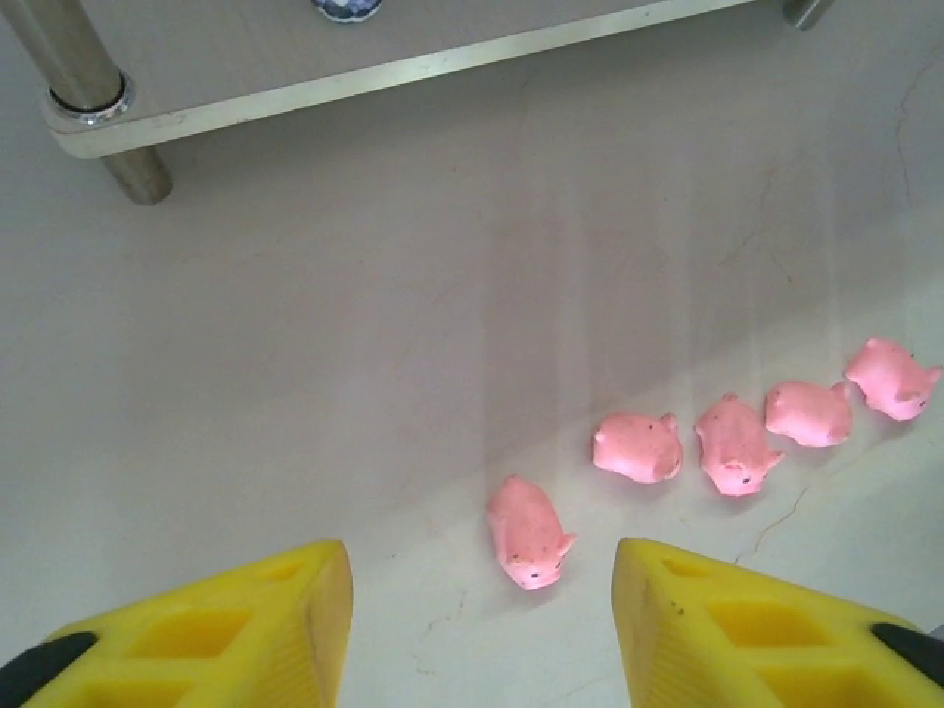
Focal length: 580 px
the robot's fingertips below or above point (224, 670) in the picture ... above
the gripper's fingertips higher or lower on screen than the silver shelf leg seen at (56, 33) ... lower
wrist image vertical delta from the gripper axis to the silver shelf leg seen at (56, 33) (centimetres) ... up: 8.6
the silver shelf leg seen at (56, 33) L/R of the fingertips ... left
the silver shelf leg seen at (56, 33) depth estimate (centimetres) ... 19.7
